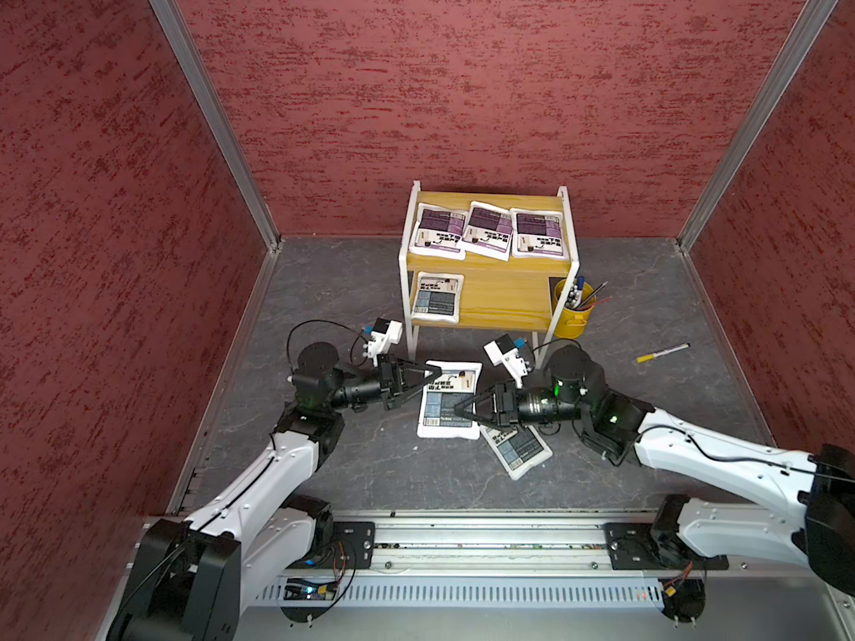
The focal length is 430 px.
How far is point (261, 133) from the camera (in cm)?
101.6
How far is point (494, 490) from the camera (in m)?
0.817
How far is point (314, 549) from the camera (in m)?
0.654
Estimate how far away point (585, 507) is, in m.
0.804
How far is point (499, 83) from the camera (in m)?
0.915
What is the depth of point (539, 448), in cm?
85.6
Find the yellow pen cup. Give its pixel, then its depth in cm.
(579, 297), 98.7 cm
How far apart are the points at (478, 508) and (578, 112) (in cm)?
84.9
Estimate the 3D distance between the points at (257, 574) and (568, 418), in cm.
43.9
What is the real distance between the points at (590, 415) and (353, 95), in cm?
79.2
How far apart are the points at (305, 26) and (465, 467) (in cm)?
90.6
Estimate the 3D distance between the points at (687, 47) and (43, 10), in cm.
105.6
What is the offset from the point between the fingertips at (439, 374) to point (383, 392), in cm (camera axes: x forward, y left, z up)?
-7.3, 8.0, -1.2
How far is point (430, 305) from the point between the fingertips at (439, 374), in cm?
18.5
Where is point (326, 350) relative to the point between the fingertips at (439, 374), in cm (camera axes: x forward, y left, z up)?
-9.0, 16.1, 5.5
